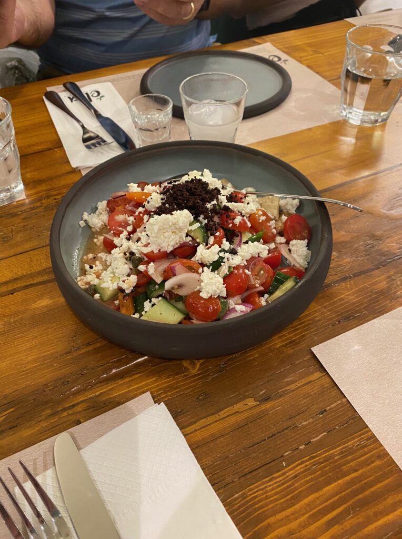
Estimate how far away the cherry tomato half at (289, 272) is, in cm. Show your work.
Endpoints: (279, 268), (303, 275)
Real size ≈ 2.1 cm
Size in the image = √((303 - 279)² + (275 - 268)²) = 25 px
Focal length ≈ 450 px
Depth = focal length × real size / size in the image = 450 × 2.1 / 25 = 37.8 cm
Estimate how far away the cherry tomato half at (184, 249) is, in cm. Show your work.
Endpoints: (174, 256), (194, 243)
Real size ≈ 2.0 cm
Size in the image = √((194 - 174)² + (256 - 243)²) = 24 px
Depth = focal length × real size / size in the image = 450 × 2.0 / 24 = 37.5 cm
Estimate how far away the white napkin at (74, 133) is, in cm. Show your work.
Endpoints: (55, 87), (89, 169)
Real size ≈ 12.0 cm
Size in the image = √((89 - 55)² + (169 - 87)²) = 89 px
Depth = focal length × real size / size in the image = 450 × 12.0 / 89 = 60.7 cm
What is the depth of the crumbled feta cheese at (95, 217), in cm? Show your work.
Endpoints: (98, 202), (98, 231)
Real size ≈ 2.8 cm
Size in the image = 231 - 202 = 29 px
Depth = focal length × real size / size in the image = 450 × 2.8 / 29 = 43.4 cm
